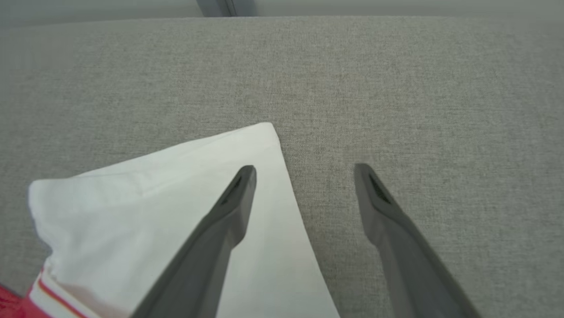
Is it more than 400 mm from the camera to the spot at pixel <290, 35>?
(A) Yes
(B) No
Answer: (B)
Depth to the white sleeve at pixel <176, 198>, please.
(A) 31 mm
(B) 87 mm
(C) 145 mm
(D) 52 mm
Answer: (C)
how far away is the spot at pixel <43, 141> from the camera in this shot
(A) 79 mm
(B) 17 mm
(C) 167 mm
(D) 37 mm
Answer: (C)
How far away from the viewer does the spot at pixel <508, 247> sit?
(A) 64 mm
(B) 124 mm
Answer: (B)
